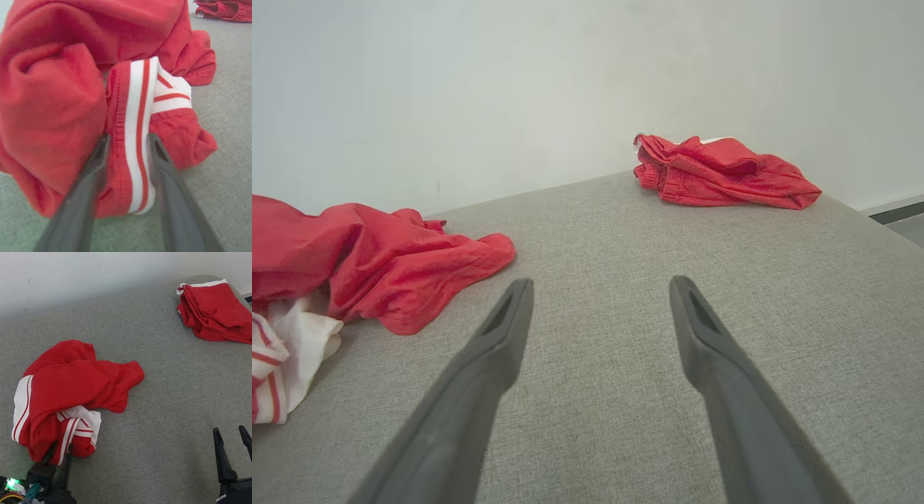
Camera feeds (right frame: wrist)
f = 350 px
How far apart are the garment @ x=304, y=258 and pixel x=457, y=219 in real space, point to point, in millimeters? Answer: Best guess: 205mm.
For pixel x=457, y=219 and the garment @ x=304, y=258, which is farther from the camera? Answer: Pixel x=457, y=219 is further.
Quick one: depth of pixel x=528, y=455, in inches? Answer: Roughly 6.6in.
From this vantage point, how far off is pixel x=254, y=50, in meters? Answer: Approximately 0.507m.
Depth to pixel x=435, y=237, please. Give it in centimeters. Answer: 29.5cm from the camera.
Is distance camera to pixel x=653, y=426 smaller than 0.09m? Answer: No
